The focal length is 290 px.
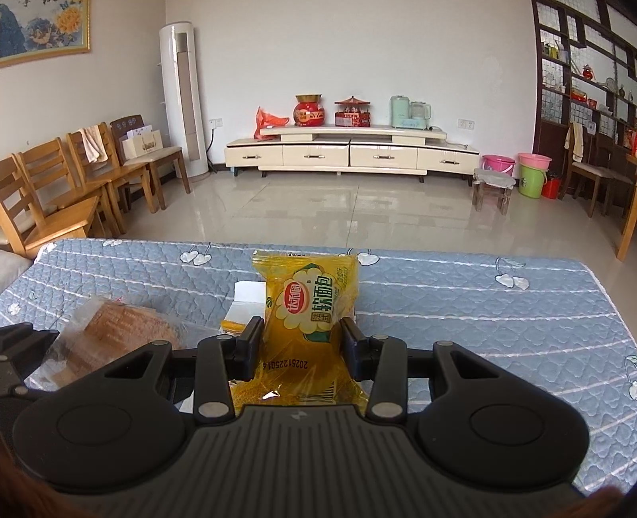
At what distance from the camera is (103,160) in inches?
71.44

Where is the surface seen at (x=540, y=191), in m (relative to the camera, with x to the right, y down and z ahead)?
(2.233, -0.712, 2.073)

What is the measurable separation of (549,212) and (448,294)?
7.935ft

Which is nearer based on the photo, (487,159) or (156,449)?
(156,449)

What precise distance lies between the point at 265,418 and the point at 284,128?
8.588ft

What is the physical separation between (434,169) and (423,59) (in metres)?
0.982

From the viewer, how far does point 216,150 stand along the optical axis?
2.837 metres

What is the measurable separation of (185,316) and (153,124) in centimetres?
278.0

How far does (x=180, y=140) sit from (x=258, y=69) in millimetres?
1006

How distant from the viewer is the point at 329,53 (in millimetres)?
2068

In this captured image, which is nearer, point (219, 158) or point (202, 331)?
point (202, 331)

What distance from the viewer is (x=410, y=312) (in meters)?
0.374

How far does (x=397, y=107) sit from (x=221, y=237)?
1.716 m

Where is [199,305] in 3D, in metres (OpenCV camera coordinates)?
(-0.149, 0.054, 0.411)

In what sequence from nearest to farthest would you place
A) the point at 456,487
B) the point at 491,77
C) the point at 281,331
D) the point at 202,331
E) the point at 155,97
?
the point at 456,487, the point at 281,331, the point at 202,331, the point at 491,77, the point at 155,97

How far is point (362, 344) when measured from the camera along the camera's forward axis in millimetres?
100

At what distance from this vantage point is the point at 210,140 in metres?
2.794

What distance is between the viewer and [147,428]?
0.160 feet

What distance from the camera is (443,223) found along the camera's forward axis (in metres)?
1.725

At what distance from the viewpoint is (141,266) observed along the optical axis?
0.511m

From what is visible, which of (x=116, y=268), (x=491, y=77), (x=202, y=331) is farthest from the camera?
(x=491, y=77)

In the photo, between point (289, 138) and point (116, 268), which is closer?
point (116, 268)

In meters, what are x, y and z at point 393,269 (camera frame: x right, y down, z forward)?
(0.142, 0.003, 0.456)
